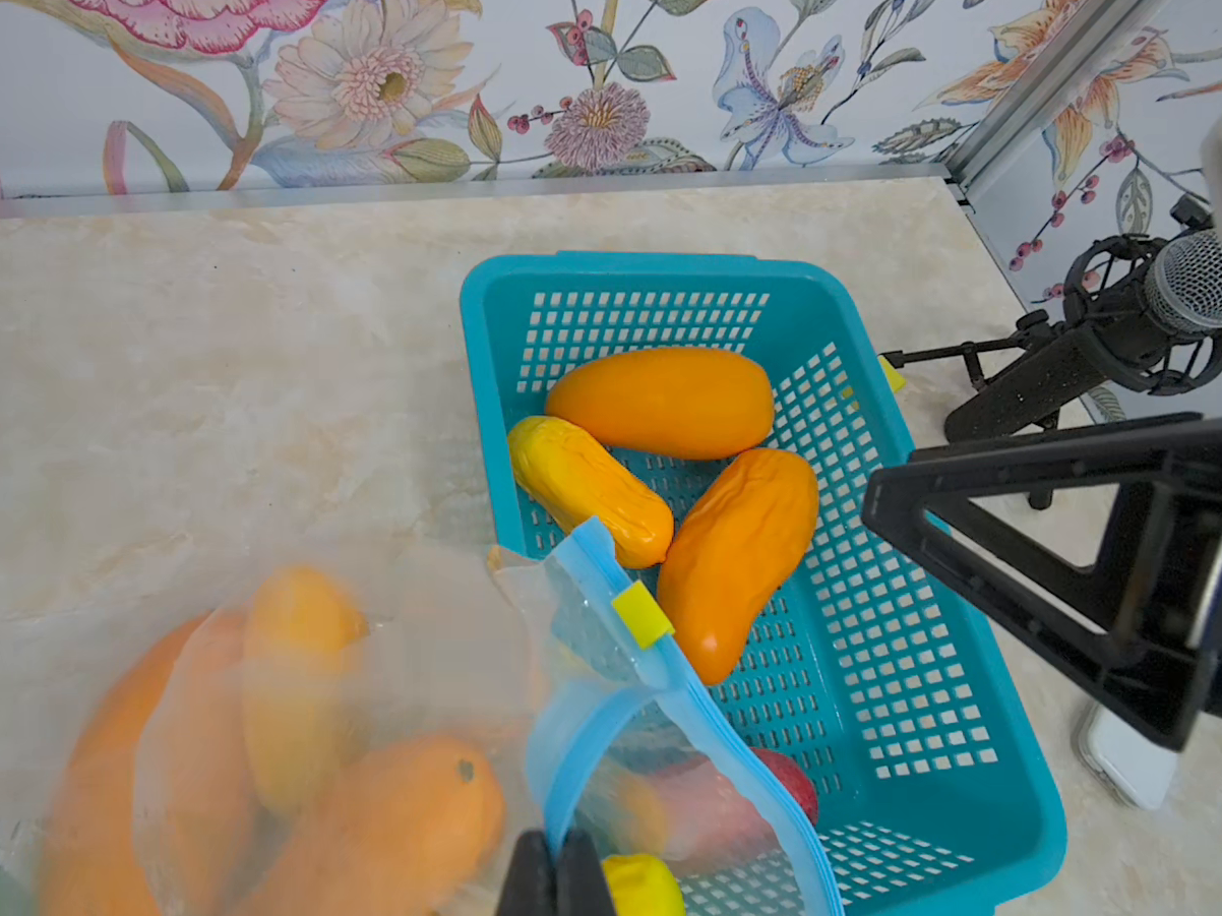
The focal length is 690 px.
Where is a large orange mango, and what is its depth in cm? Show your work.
Pixel: (678, 402)
Opposite edges: (550, 392), (772, 409)
Span in pixels = √((772 - 550)² + (409 - 392)²) = 223 px
Physical span ≈ 14.3 cm
Depth = focal length · physical span / span in pixels = 690 · 14.3 / 223 = 44.2 cm
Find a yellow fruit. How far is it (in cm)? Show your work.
Pixel: (569, 473)
Opposite edges: (559, 525), (617, 461)
Span in pixels = √((617 - 559)² + (525 - 461)²) = 86 px
Physical span ≈ 5.0 cm
Depth = focal length · physical span / span in pixels = 690 · 5.0 / 86 = 40.1 cm
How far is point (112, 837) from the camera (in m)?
0.266
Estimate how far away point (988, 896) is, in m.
0.305
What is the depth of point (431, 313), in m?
0.487
